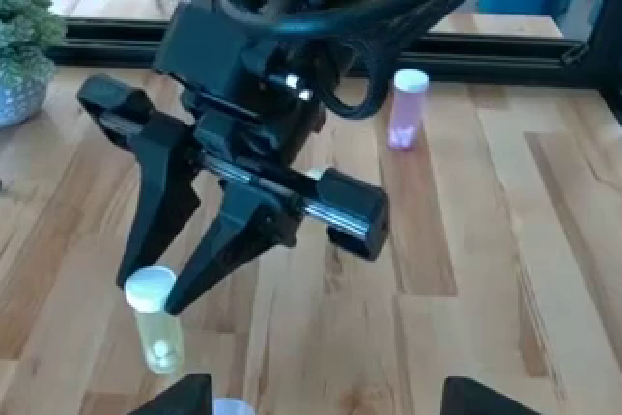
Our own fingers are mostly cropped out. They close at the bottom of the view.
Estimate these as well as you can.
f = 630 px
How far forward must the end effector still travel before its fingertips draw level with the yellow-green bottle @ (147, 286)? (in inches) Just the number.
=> 8.0
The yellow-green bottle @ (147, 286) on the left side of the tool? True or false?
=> True.
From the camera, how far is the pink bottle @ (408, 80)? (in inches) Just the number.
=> 19.5
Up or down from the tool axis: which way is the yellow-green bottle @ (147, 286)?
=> down
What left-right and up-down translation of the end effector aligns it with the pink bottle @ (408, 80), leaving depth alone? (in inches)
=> right by 3.5, then up by 2.0
